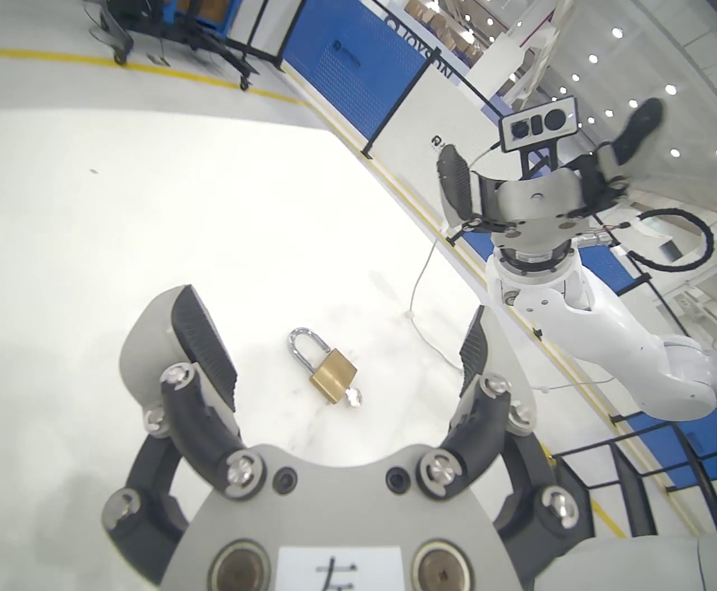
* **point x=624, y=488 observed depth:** 48.7 in
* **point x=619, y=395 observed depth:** 117.9 in
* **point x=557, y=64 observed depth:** 147.7 in
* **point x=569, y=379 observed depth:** 120.2 in
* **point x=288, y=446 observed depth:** 8.2 in
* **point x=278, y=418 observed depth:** 8.5 in
